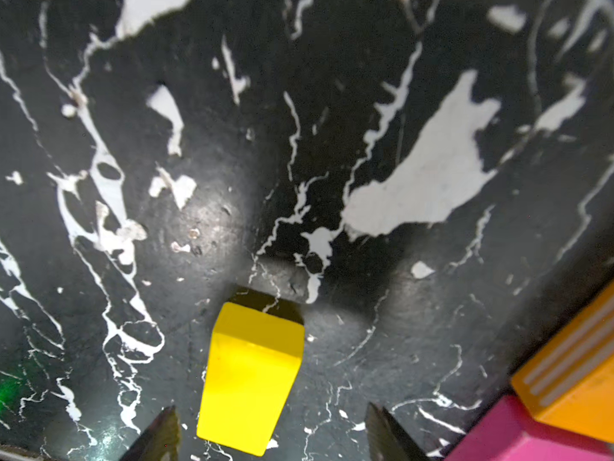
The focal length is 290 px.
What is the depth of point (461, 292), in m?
0.087
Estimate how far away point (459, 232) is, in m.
0.079
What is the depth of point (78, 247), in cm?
10.1
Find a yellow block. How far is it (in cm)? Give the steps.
Position in the image: (251, 378)
Opposite edges: (207, 367), (288, 392)
Apparent size = sqrt((288 - 207)^2 + (392 - 367)^2) = 85 px
True size: about 2.9 cm
Distance from the camera = focal length * true size / apparent size = 290 * 2.9 / 85 = 9.9 cm
